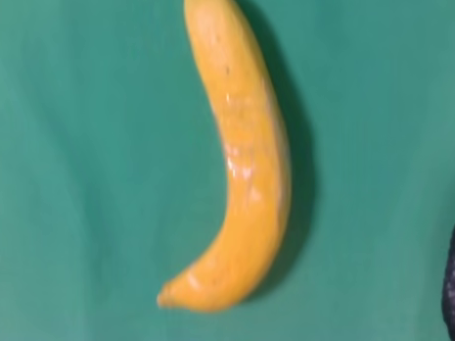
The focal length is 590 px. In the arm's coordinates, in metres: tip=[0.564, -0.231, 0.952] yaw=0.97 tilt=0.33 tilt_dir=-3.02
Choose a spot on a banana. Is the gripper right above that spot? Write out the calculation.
Banana: pixel (239, 258)
Spot straight below the gripper: (275, 120)
Error right in the image ≈ -0.017 m
Error up in the image ≈ -0.072 m
Image right, in the arm's axes = (cos(yaw), sin(yaw)) = (cos(0.97), sin(0.97)) = (0.565, 0.825)
Image up, in the arm's axes = (-sin(yaw), cos(yaw)) = (-0.825, 0.565)
Move = error right × image right + error up × image up = -0.017 × (0.565, 0.825) + (-0.072) × (-0.825, 0.565) = (0.050, -0.055) m
Goal = tip + move = (0.564, -0.231) + (0.050, -0.055) = (0.614, -0.286) m
Length of the move = √(0.050² + (-0.055)²) = 0.074 m
Lined up (within 0.02 m)? 0.074 ≥ 0.02, so no
